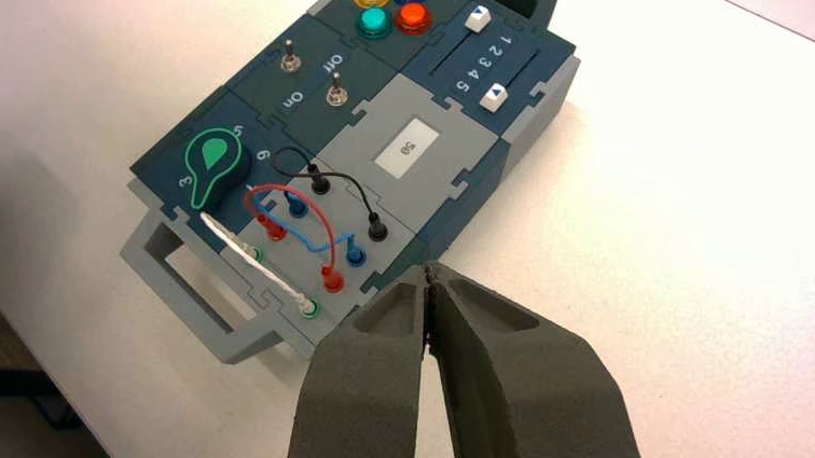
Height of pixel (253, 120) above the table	3.5 inches
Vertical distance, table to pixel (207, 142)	4.3 inches
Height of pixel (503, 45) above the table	3.5 inches
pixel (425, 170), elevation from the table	3.4 inches
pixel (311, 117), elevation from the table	3.5 inches
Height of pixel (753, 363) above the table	0.0 inches
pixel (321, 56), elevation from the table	3.5 inches
